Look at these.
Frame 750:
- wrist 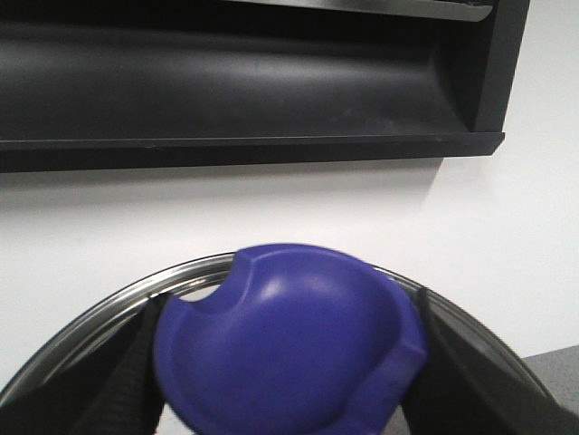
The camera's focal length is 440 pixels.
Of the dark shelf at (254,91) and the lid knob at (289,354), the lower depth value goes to the lid knob.
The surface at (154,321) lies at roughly 93 millimeters from the camera.
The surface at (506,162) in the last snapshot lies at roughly 498 millimeters from the camera.
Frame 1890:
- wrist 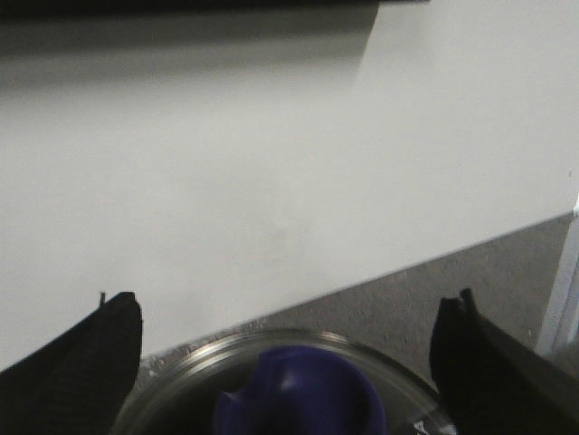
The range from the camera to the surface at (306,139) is 408 millimeters.
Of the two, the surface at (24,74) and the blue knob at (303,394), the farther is the surface at (24,74).
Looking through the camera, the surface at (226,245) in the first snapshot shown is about 421 millimeters away.
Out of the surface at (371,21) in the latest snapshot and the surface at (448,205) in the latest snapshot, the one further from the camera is the surface at (448,205) in the latest snapshot.
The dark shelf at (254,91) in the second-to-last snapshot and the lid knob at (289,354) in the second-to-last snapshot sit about 290 millimeters from each other.
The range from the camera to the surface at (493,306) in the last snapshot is 481 millimeters.
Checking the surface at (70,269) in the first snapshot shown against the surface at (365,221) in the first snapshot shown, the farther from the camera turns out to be the surface at (365,221) in the first snapshot shown.
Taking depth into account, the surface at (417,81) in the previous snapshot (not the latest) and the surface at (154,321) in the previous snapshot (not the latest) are 383 millimeters apart.
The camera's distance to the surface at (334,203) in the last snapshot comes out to 448 millimeters.
